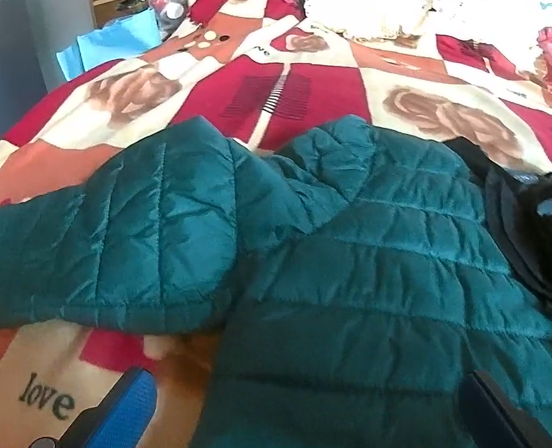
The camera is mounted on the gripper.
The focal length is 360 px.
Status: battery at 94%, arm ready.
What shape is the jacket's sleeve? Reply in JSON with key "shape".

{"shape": "long and tubular"}

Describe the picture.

A teal quilted jacket lies with one sleeve spread out on a red, cream and orange patterned cloth, with dark gripper tips at the bottom edge.

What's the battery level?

The battery is at 94%.

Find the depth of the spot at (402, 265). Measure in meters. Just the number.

0.213

